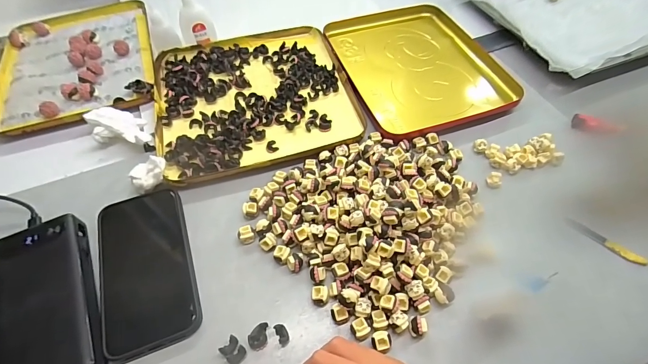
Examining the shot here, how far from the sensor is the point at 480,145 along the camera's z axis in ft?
1.294

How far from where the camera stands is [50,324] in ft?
0.931

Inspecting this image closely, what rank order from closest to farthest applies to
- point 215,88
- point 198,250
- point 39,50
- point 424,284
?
point 424,284, point 198,250, point 215,88, point 39,50

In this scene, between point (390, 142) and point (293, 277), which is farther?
point (390, 142)

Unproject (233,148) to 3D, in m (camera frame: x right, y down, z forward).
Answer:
(-0.104, -0.040, 0.399)

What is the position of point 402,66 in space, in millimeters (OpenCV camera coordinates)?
(115, -167, 491)

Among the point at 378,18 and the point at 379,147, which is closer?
the point at 379,147

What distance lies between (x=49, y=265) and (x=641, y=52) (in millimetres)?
740

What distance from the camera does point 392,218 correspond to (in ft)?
1.001

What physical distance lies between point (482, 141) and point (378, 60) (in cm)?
20.0

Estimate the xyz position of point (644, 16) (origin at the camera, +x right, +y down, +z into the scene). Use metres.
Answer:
(0.522, -0.269, 0.537)

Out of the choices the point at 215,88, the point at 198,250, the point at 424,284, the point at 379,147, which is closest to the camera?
the point at 424,284

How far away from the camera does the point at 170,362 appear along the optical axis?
28.7 centimetres

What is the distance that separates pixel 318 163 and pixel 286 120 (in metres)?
0.076

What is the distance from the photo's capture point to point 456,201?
35.0cm

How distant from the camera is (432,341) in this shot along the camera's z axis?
0.291 metres

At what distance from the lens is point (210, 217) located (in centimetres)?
36.2

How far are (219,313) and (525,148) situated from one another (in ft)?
1.221

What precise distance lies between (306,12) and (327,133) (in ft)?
1.046

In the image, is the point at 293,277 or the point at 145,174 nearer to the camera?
the point at 293,277

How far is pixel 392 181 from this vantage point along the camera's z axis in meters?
0.355

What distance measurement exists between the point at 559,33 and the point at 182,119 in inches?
22.27

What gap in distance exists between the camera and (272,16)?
613 mm
